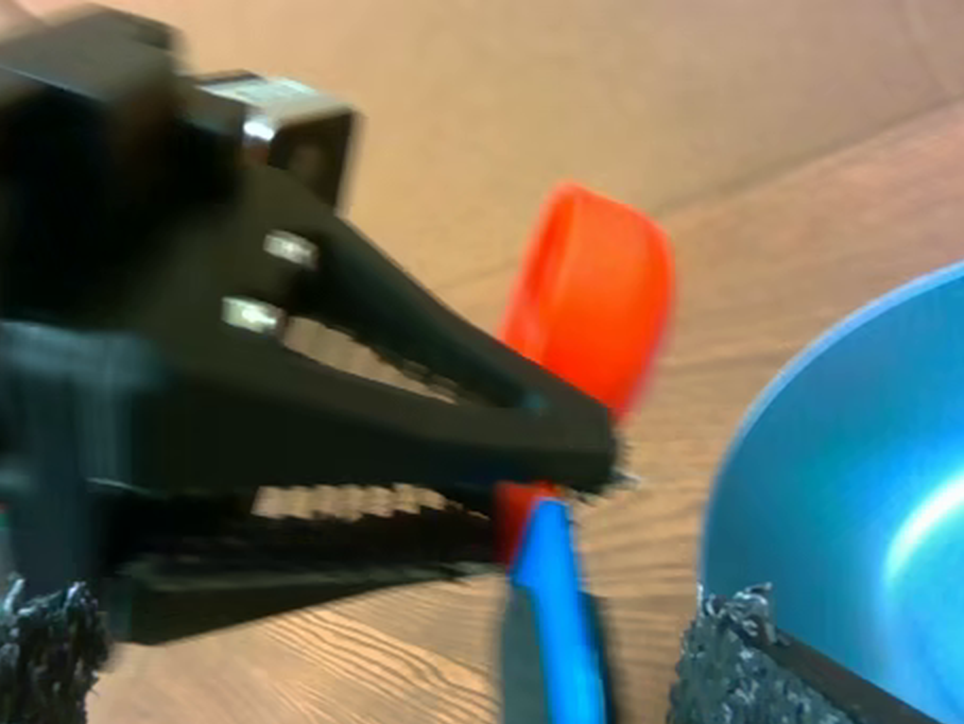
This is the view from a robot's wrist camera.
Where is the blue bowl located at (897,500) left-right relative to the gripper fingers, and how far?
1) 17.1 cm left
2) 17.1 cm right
2)
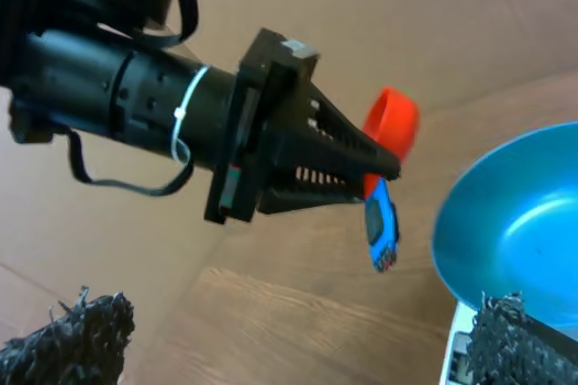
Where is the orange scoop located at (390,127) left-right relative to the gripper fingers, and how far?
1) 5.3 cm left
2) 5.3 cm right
2)
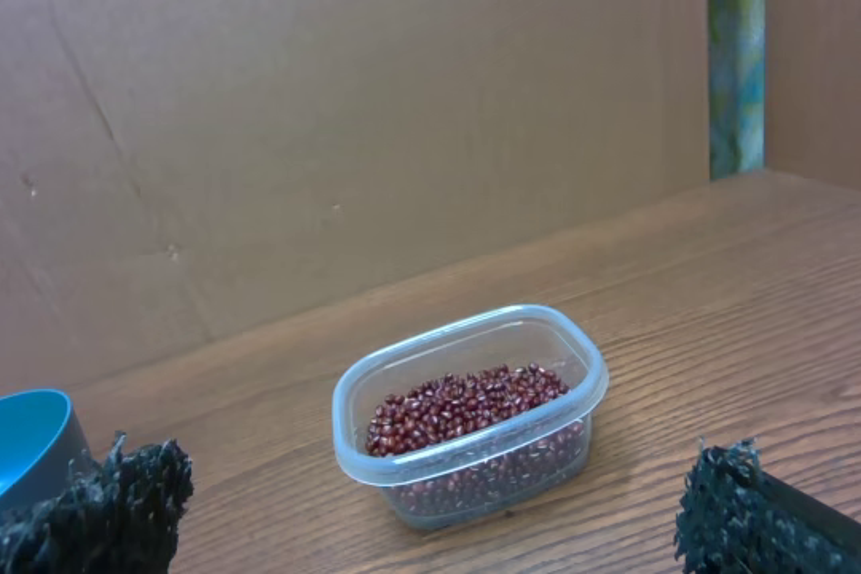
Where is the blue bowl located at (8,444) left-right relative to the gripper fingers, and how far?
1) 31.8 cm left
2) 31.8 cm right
1)
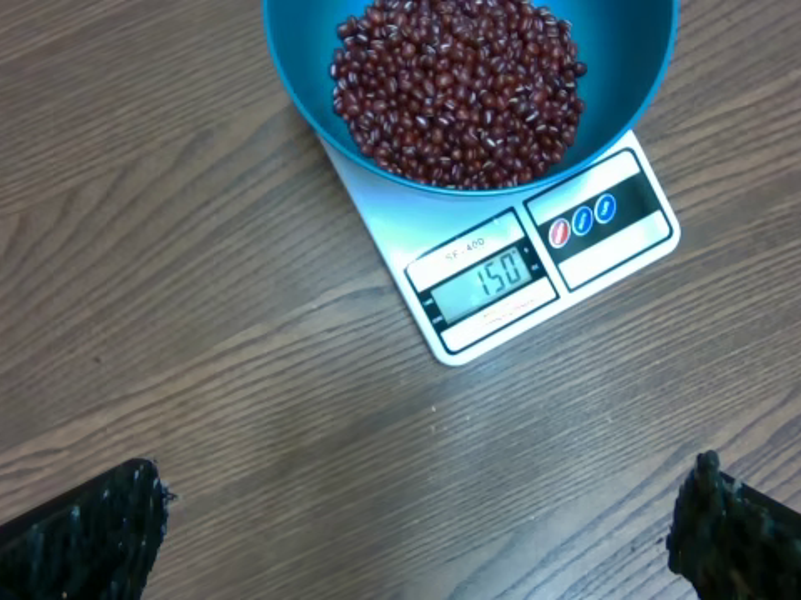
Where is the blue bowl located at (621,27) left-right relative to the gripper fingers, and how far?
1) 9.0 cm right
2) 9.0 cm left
1)
